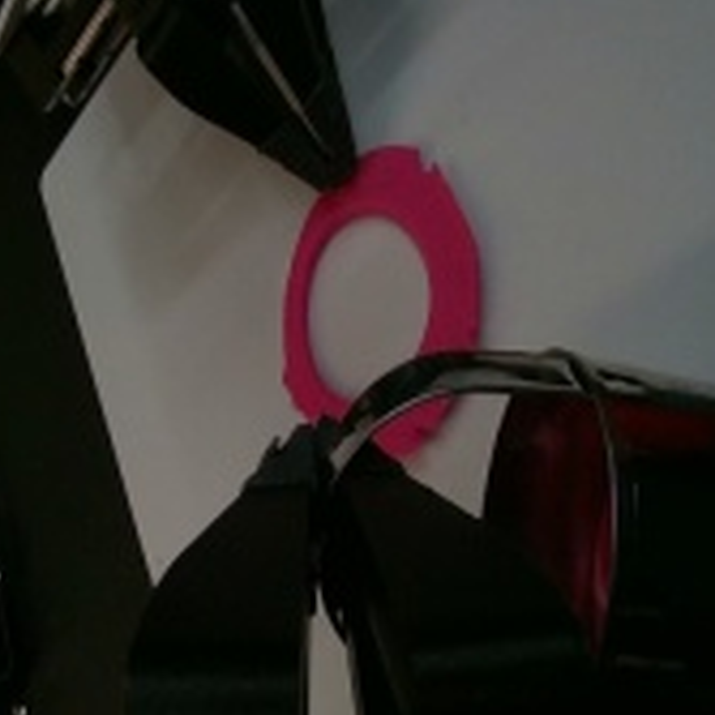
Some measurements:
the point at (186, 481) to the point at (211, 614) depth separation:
19.4 centimetres.
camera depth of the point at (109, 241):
31.6 centimetres.
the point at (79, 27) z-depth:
21.9 centimetres.
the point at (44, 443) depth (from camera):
31.4 centimetres.
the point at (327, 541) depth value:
12.1 centimetres.
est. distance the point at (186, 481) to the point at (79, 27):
13.5 centimetres.
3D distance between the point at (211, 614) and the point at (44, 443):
27.5 centimetres.
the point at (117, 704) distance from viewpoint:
26.8 centimetres.
